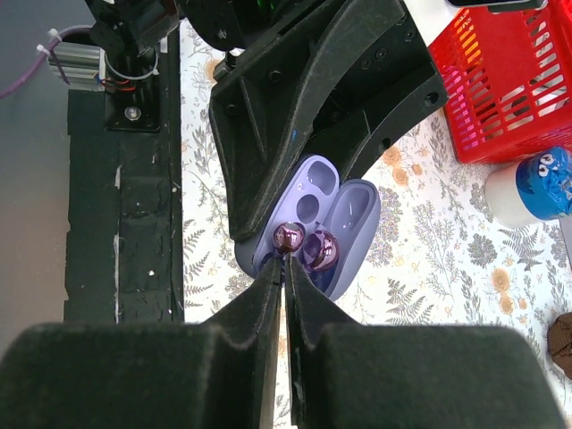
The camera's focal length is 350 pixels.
Report the distance the charging case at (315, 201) lies ahead of the fingertips along the gripper's heading. Measure in millimetres.
Answer: 27 millimetres
how far sideways is the charging case from the tool tip
Measure in millimetres.
Answer: 14 millimetres to the right
